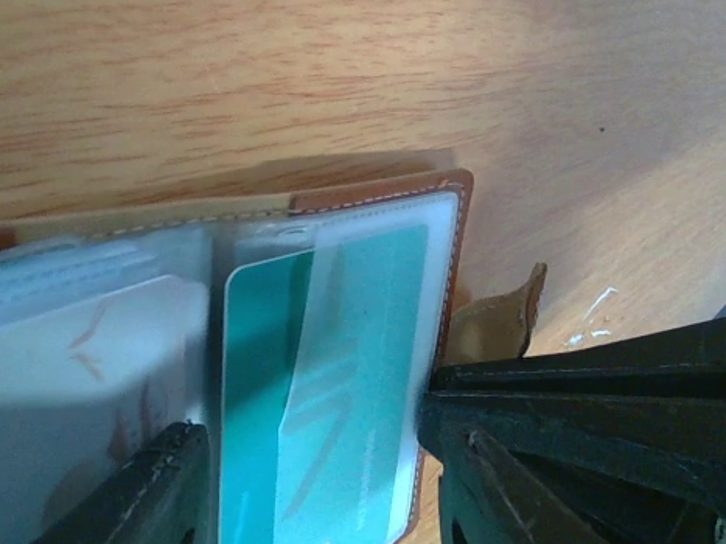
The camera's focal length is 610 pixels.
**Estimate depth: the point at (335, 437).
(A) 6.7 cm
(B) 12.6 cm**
(B) 12.6 cm

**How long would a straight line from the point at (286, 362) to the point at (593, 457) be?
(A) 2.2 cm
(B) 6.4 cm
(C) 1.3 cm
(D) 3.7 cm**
(B) 6.4 cm

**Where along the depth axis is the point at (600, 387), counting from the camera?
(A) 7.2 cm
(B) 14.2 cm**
(B) 14.2 cm

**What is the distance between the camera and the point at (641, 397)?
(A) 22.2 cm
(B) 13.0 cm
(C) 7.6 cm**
(B) 13.0 cm

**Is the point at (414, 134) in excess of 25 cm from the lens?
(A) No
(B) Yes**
(A) No

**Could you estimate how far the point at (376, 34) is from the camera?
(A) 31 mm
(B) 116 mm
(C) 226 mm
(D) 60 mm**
(B) 116 mm

